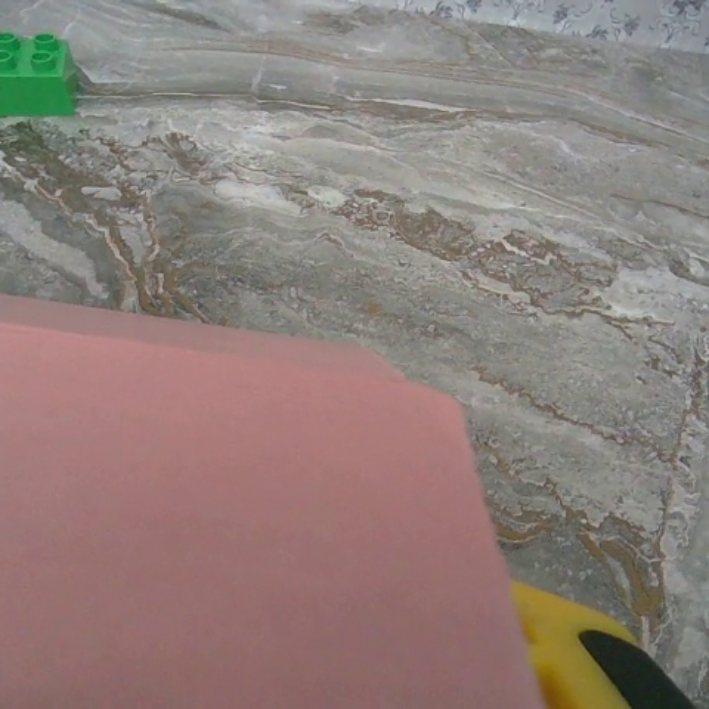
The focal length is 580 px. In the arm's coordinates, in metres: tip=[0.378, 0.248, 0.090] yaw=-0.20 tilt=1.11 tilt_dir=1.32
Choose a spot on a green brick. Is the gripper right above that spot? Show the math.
Green brick: at (2, 74)
Where the gripper would land: (342, 659)
Offset right in the picture ~ -0.149 m
Offset up in the picture ~ 0.219 m
Picture right, in the arm's axes = (cos(yaw), sin(yaw)) = (cos(-0.20), sin(-0.20)) = (0.980, -0.199)
Picture up, in the arm's axes = (-sin(yaw), cos(yaw)) = (0.199, 0.980)
Move = offset right * picture right + offset up * picture up = -0.149 * (0.980, -0.199) + 0.219 * (0.199, 0.980) = (-0.102, 0.244) m
Target = tip + move = (0.378, 0.248) + (-0.102, 0.244) = (0.276, 0.492) m
Distance to move = sqrt((-0.102)**2 + 0.244**2) = 0.264 m
Lined up (within 0.02 m)? 0.264 >= 0.02, so no
